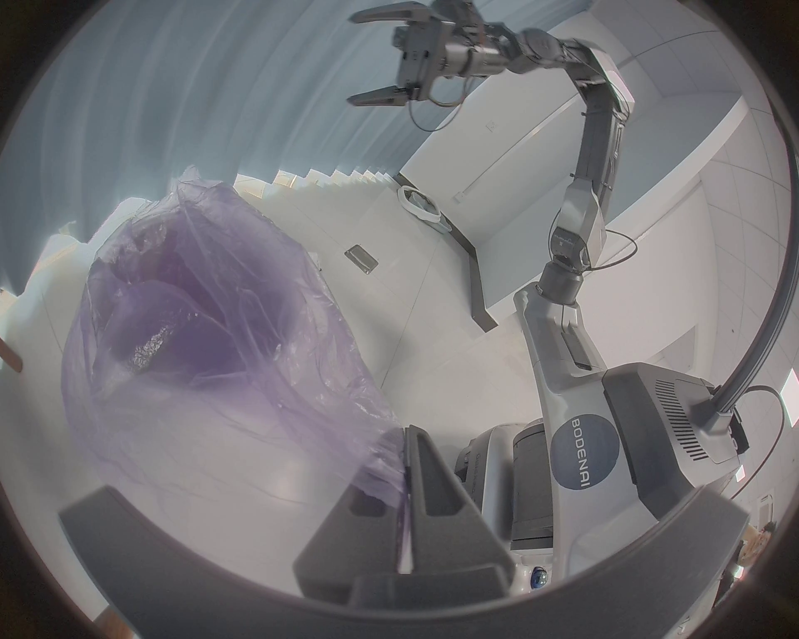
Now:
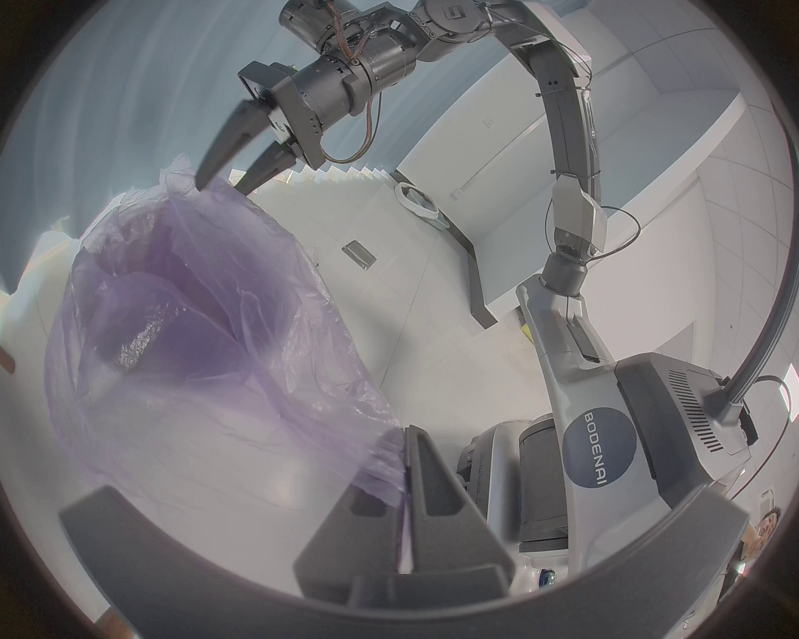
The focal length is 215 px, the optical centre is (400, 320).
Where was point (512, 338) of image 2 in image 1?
[512, 341]
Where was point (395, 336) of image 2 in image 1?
[396, 339]
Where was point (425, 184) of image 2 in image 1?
[427, 188]
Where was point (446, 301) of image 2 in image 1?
[447, 304]
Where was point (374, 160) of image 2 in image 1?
[377, 163]
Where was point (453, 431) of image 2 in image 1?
[452, 432]
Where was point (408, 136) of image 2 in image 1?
[411, 139]
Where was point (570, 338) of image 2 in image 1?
[564, 346]
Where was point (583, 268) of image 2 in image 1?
[579, 278]
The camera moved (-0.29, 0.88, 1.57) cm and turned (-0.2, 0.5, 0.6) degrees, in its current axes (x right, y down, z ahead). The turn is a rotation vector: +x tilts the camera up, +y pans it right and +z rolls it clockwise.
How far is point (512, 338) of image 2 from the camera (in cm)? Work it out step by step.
In image 1: (512, 341)
Lens distortion: too large to triangulate
Depth ~ 148.6 cm
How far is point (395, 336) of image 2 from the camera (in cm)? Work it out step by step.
In image 1: (396, 339)
Lens distortion: small
With the camera's turn undone = (396, 339) rotated by (0.2, -0.5, -0.6) degrees = (394, 338)
Disparity in y = 338 - 336 = 2 px, too small to triangulate
Depth ~ 64.9 cm
